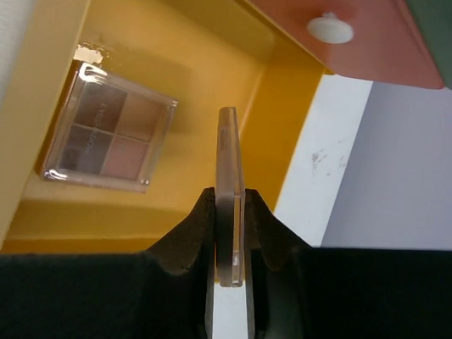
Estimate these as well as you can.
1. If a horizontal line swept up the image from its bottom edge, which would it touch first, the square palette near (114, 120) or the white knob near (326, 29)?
The square palette.
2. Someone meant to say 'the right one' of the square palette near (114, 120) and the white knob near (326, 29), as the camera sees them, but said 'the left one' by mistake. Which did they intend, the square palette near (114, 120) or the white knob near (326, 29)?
The white knob.
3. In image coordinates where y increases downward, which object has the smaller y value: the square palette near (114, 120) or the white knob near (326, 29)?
The white knob.
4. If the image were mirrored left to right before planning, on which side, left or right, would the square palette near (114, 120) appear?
Right.
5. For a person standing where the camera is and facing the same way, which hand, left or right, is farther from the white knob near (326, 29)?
Left.
